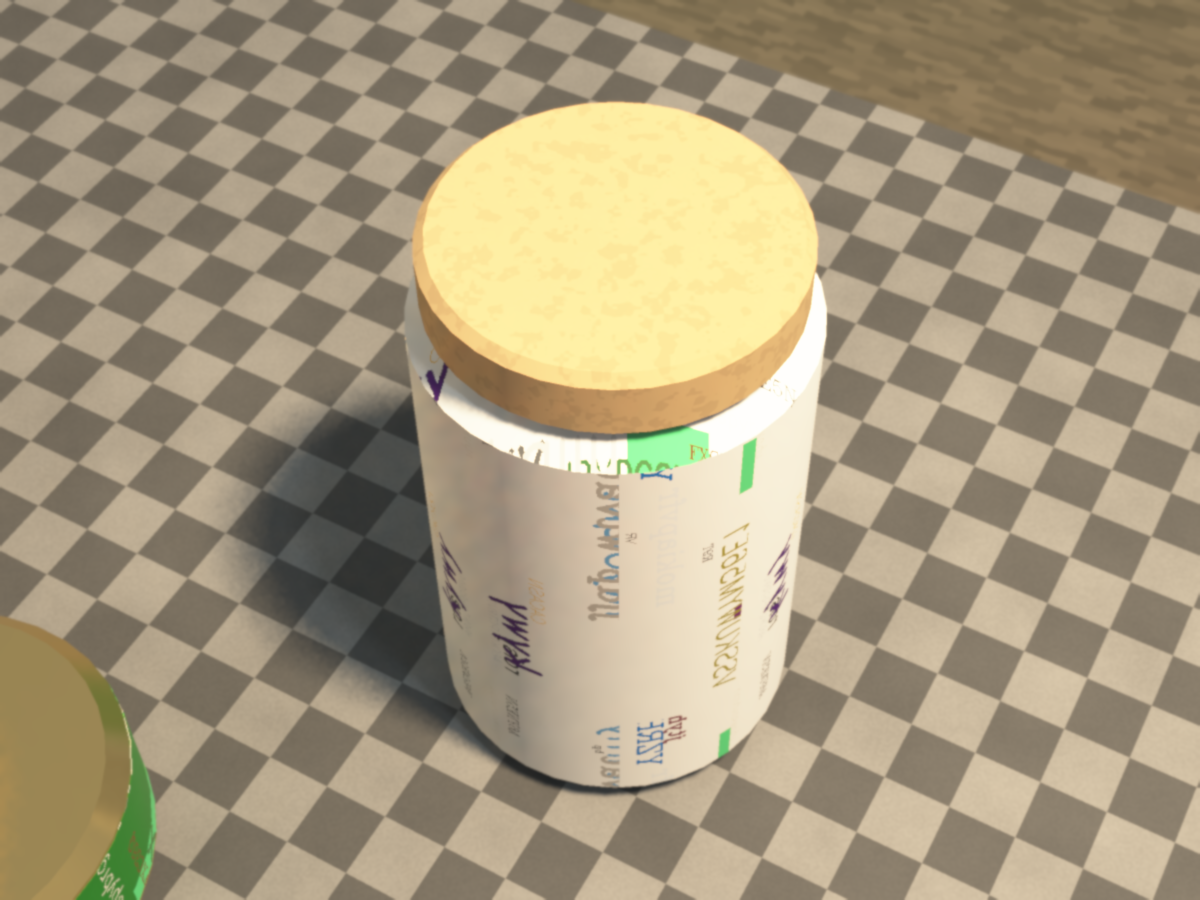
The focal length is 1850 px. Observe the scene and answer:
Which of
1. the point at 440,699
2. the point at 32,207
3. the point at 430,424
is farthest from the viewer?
the point at 32,207

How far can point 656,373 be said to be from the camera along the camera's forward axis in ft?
0.973

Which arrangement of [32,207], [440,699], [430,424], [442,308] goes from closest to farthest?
1. [442,308]
2. [430,424]
3. [440,699]
4. [32,207]

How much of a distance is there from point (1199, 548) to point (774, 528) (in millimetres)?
143

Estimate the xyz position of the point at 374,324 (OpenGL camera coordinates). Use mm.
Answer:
(-59, 33, -485)

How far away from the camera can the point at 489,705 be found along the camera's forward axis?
38.7cm

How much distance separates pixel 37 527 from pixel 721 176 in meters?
0.207

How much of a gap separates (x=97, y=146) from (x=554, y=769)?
24.7 cm

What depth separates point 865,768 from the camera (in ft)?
1.315

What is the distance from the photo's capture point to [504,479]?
1.043 ft

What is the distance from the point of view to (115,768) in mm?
364

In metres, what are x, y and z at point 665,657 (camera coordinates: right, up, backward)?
(0.013, -0.040, -0.355)

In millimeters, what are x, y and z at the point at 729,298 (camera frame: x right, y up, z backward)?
(21, 25, -306)

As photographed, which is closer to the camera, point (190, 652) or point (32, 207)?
point (190, 652)

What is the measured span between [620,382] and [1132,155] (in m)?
1.636

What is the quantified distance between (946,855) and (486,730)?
0.101 m

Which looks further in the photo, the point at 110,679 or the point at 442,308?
the point at 110,679

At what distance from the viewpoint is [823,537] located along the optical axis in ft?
1.443

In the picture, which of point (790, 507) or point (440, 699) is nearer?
point (790, 507)

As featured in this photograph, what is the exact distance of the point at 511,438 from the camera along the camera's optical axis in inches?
12.26

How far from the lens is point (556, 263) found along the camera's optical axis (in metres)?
0.312

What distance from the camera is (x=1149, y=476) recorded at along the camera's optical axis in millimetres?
451

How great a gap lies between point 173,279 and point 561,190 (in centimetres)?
20.3
